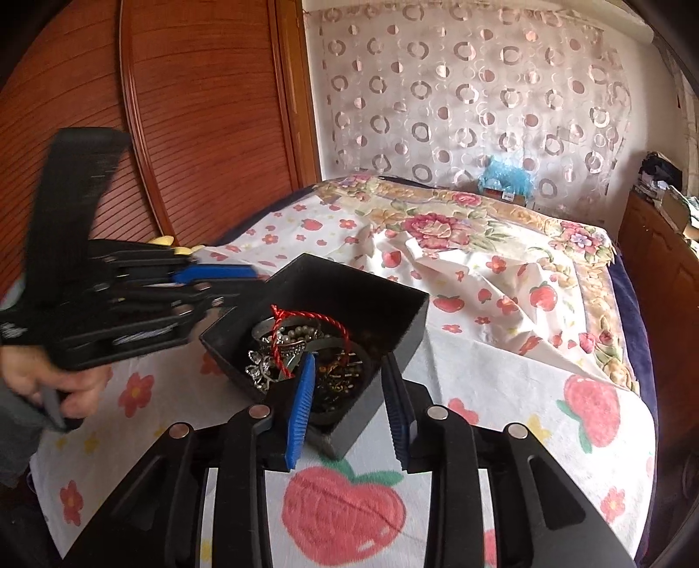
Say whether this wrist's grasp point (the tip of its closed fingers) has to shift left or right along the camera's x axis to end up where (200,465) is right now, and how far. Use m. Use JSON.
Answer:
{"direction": "left", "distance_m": 0.042}

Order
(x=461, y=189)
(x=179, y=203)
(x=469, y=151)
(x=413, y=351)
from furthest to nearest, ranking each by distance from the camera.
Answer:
(x=461, y=189), (x=469, y=151), (x=179, y=203), (x=413, y=351)

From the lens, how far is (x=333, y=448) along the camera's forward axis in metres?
0.129

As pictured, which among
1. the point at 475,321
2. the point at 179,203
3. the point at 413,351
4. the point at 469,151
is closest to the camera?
the point at 413,351

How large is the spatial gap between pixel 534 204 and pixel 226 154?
1.811 meters

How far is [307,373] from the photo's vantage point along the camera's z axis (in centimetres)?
10.0

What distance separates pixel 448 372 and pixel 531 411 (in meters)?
0.080

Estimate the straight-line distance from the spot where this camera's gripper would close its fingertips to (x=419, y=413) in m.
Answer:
0.055

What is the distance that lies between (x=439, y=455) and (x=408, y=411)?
1.9 cm

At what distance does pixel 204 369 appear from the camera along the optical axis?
0.221m

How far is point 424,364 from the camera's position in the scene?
20.8 centimetres

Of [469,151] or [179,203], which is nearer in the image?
[179,203]

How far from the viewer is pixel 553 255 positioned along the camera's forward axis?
0.750m

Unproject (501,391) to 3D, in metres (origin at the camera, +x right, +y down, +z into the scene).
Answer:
(0.121, 0.077, 0.178)

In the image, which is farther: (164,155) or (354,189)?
(354,189)

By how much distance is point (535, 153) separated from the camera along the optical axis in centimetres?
125.7

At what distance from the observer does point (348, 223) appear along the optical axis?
974mm

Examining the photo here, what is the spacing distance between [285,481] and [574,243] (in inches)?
46.72

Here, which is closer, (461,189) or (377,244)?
(377,244)

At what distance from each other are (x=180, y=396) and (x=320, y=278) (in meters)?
0.172

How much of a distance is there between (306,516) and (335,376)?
0.341ft

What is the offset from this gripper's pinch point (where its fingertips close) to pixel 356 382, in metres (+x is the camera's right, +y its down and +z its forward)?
(0.005, 0.028, 0.062)

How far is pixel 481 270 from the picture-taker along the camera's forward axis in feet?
2.314

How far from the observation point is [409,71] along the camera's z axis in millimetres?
1302

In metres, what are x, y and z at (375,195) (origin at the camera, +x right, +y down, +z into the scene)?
(0.123, -0.449, 1.159)

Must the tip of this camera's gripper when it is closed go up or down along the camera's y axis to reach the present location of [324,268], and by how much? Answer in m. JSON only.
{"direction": "up", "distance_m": 0.059}

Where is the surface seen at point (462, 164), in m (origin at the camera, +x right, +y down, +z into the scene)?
(0.792, -0.897, 1.587)
